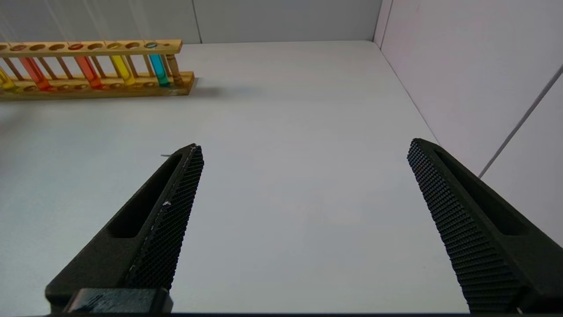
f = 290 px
For the point at (435,134) versus the point at (425,175), closer to the camera is the point at (425,175).
Between the point at (198,267) and the point at (94,160), the one closer to the camera is the point at (198,267).
Measured from the camera, the point at (456,102) is 40 cm away.
Judging by eye, the point at (224,129) is 45 cm from the camera.
Going straight from the point at (456,102) to the point at (94,160) covers 50 cm.
From the point at (224,129) to the point at (425,175) it is 38 cm.
The depth of the point at (60,213) is 29 cm.
